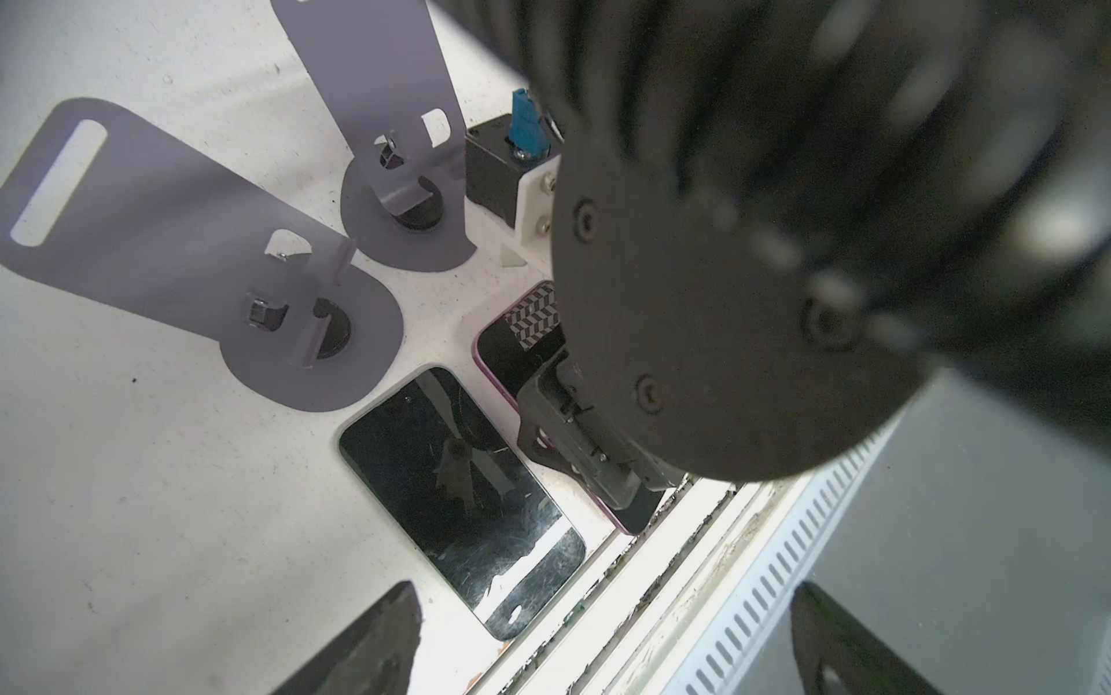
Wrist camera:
[request] Tell me how long the black phone at (426,450) is, end to end.
[reply] Approximately 14.8 cm.
